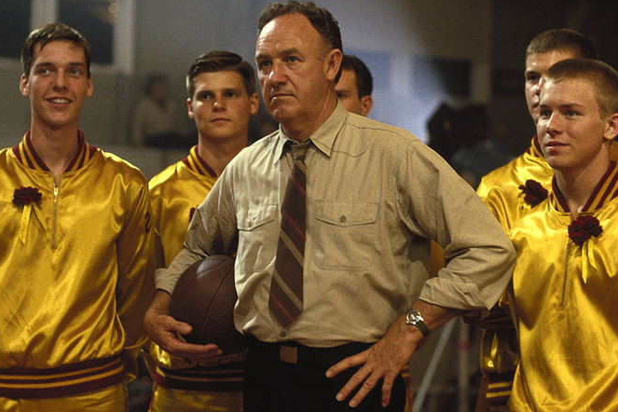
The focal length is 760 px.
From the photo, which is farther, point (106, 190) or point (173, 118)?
point (173, 118)

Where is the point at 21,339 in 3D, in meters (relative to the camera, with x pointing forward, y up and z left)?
(2.01, -0.36, 0.77)

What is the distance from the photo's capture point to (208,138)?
2.54 metres

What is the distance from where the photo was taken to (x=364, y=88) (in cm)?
292

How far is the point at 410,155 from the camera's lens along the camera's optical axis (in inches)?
67.5

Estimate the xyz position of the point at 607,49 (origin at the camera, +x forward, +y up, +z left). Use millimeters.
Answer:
(8356, 1678, -3212)

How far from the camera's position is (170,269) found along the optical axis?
199 cm

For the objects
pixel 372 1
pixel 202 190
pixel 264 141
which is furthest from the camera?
pixel 372 1

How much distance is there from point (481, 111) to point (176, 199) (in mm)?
2962

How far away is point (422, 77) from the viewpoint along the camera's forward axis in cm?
809

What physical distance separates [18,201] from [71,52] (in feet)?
1.51

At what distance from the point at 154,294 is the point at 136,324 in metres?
0.11

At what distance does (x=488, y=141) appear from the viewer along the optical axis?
516 cm

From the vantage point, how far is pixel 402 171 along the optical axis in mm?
1706

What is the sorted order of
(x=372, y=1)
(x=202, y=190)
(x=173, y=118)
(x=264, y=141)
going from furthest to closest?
1. (x=372, y=1)
2. (x=173, y=118)
3. (x=202, y=190)
4. (x=264, y=141)

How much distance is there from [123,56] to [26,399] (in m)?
5.45

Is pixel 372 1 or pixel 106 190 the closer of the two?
pixel 106 190

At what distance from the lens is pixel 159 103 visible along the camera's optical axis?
6532 millimetres

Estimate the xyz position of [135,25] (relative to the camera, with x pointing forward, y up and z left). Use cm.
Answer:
(702, 165, 159)

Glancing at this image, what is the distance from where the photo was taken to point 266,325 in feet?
5.56

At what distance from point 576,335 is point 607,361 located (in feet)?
0.29

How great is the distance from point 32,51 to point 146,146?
4094 millimetres

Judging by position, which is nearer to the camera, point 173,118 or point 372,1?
point 173,118
